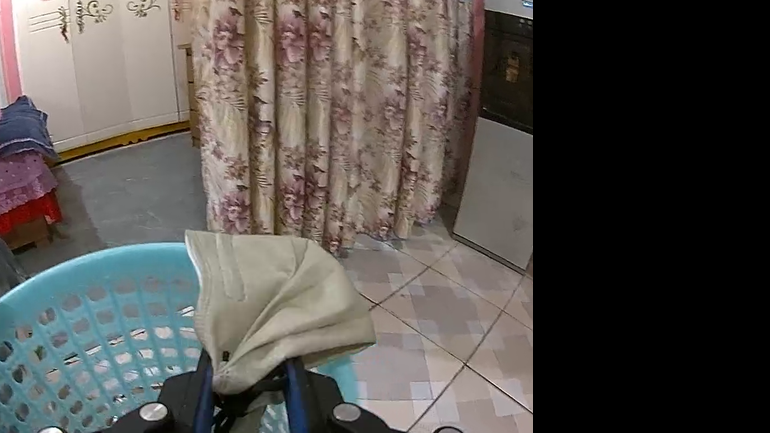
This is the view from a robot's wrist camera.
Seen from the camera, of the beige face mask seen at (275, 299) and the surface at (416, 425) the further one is the surface at (416, 425).
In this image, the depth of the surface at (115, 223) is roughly 138.9 cm.
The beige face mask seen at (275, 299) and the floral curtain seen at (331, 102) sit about 77.6 cm from each other.
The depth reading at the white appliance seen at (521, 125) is 91.1 cm.
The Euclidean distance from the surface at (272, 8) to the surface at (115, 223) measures 110.2 cm.
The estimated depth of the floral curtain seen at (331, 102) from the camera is 81.8 cm.
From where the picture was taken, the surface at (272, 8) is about 64.9 cm away.
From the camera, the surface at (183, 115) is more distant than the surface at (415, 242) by 157.3 cm.
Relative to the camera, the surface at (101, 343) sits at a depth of 25.5 cm.
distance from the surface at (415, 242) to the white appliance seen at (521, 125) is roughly 60.6 cm
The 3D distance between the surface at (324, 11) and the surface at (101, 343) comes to 78.2 cm.
